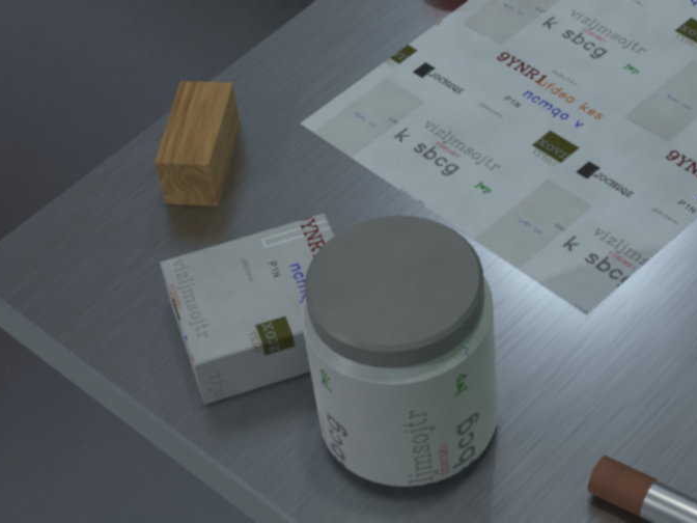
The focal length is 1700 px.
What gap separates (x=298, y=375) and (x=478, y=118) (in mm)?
198

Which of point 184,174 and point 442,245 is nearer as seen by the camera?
point 442,245

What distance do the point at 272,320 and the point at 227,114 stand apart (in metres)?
0.157

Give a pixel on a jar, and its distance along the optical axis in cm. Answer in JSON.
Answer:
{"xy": [401, 350], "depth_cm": 70.9}

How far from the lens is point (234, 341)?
31.89 inches

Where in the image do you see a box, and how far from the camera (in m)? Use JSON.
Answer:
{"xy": [246, 306], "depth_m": 0.824}

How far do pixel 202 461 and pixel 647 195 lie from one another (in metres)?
0.273

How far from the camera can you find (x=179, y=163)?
35.23 inches

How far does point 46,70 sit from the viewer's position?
1.984 m

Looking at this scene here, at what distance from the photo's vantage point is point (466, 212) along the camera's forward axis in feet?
2.936

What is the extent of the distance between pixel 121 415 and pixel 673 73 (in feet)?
1.184

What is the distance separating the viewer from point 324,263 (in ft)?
2.437

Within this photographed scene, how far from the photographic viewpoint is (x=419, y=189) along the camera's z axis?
2.983 feet

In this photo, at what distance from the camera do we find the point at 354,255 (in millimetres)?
744

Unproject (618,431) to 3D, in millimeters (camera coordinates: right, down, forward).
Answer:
(127, 79, 793)

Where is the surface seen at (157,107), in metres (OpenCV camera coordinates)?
(-0.216, -0.174, 1.923)

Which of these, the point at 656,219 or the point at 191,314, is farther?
the point at 656,219

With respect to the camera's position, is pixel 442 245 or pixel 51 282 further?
pixel 51 282

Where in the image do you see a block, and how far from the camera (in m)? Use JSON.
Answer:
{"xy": [198, 143], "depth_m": 0.904}

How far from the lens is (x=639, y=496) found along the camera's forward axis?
749 mm
